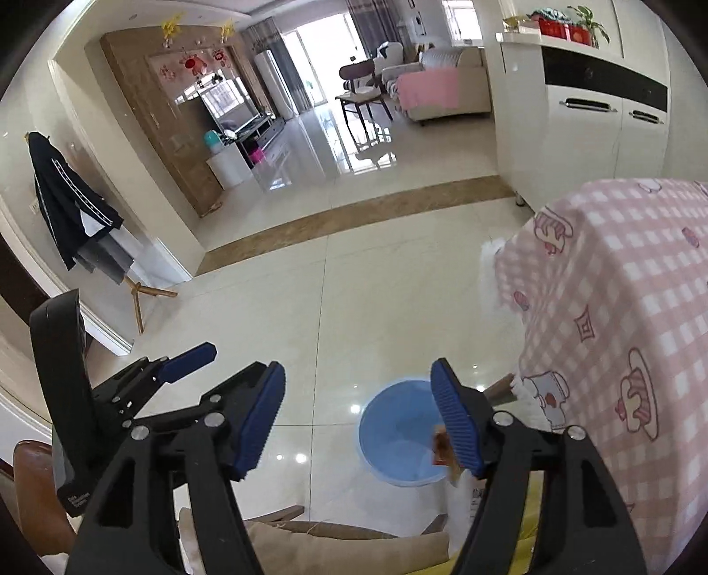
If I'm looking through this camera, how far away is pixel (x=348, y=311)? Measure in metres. 1.064m
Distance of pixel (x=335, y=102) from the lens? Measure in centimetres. 419.4cm
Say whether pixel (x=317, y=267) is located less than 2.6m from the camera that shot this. Yep
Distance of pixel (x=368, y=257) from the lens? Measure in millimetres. 1219mm
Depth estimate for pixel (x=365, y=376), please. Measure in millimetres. 874mm
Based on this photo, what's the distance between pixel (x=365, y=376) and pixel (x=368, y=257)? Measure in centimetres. 55.9cm
